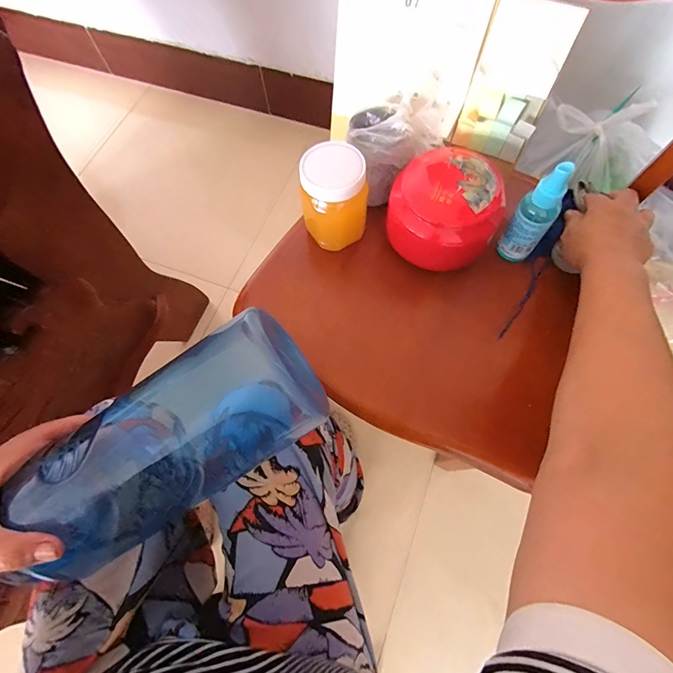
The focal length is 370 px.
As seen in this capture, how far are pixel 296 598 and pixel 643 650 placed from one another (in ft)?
0.88

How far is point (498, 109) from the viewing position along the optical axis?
420 mm

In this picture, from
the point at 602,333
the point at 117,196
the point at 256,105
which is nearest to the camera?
the point at 602,333

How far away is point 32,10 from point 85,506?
1.51 meters

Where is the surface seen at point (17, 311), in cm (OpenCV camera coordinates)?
(-40.3, -3.2, 46.3)

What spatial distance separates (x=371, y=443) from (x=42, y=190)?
2.241ft

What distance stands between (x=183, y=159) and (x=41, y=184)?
768 mm

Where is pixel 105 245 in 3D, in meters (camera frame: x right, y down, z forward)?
(-0.352, -0.140, 0.560)

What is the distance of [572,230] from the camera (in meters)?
0.42

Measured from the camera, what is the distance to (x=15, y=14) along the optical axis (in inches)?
42.94

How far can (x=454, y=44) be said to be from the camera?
0.40 metres

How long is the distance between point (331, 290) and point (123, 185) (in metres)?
0.89

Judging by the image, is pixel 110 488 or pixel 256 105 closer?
pixel 110 488

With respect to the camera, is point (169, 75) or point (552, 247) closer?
point (552, 247)

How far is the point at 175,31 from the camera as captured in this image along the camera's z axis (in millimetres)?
1292

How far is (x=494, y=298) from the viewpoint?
0.45 meters

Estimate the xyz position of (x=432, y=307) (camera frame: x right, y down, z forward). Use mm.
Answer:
(119, -36, 455)

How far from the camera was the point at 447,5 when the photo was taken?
0.38 metres

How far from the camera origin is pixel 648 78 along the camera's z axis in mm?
721

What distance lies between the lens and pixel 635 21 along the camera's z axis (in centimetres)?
66.6

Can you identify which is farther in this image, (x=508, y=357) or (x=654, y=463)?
(x=508, y=357)

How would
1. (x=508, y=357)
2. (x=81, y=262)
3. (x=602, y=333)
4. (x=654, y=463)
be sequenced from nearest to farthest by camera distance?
(x=654, y=463), (x=602, y=333), (x=508, y=357), (x=81, y=262)

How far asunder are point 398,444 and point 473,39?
67.7 centimetres
